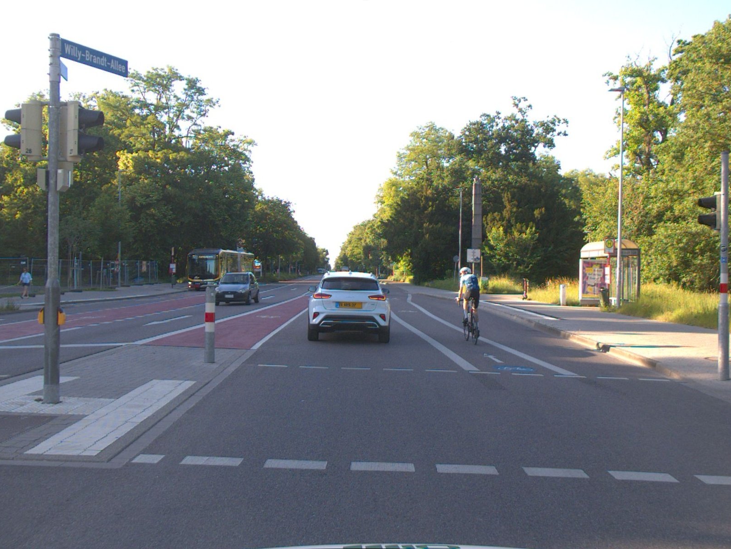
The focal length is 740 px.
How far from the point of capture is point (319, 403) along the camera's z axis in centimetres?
866

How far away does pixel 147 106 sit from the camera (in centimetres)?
7190

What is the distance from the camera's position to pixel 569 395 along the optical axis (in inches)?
378

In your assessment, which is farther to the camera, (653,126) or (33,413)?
(653,126)

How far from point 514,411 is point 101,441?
4.45 meters

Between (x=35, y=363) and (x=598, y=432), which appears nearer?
(x=598, y=432)

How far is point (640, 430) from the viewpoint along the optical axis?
7.59 m

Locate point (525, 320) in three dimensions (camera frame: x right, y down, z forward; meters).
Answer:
(5.49, 1.51, 25.39)

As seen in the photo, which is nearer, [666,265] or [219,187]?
[666,265]

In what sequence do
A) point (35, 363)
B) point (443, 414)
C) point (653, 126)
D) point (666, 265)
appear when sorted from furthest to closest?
point (653, 126) → point (666, 265) → point (35, 363) → point (443, 414)

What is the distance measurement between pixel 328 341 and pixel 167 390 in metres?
6.95

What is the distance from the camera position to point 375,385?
9991 millimetres

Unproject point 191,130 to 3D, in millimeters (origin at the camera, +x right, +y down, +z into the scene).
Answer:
(-18256, -14442, 77339)

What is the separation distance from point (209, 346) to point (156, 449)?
27.2 ft

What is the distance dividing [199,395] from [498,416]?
3.62 metres

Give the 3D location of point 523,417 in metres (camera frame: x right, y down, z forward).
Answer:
(1.71, 1.47, 7.99)

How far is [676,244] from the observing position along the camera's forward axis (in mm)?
43831

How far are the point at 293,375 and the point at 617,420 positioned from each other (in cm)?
481

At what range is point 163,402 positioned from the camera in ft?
27.7

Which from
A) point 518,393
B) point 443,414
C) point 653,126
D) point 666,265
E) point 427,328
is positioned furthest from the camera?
point 653,126

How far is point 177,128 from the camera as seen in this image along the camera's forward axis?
240 ft

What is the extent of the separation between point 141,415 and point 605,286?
26.3 m

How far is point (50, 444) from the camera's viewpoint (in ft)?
21.0
